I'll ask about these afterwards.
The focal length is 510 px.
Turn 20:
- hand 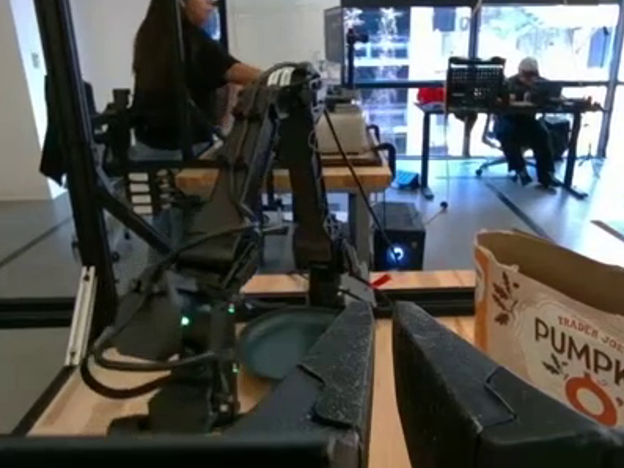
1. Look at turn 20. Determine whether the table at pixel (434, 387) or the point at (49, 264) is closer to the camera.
table at pixel (434, 387)
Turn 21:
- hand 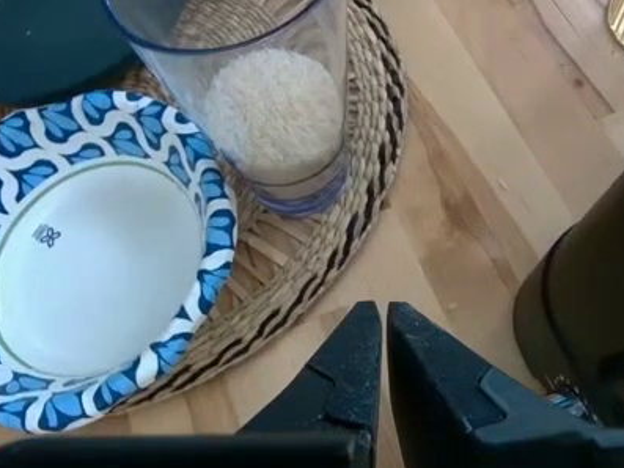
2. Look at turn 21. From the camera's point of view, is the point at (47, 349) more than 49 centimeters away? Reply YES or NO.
NO.
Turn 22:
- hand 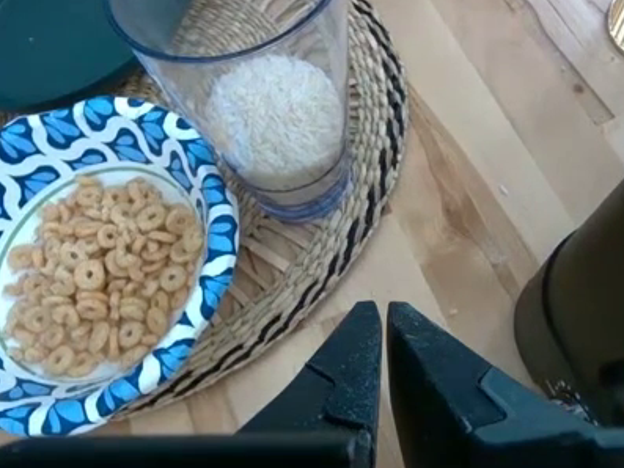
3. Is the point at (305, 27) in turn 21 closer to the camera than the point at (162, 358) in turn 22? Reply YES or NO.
YES.
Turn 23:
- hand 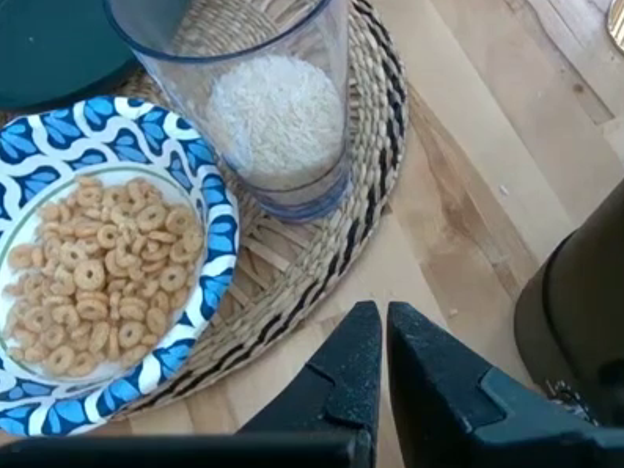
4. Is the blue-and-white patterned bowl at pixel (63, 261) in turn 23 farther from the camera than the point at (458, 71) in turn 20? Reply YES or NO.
NO.
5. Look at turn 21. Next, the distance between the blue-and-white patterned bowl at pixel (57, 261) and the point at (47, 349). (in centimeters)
5
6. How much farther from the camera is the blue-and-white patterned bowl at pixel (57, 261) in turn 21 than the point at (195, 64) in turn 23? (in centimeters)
15
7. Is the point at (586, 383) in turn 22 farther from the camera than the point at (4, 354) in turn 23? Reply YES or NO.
NO.
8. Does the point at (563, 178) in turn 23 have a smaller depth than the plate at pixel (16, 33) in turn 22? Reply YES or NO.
YES.
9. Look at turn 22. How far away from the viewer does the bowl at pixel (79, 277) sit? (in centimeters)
28
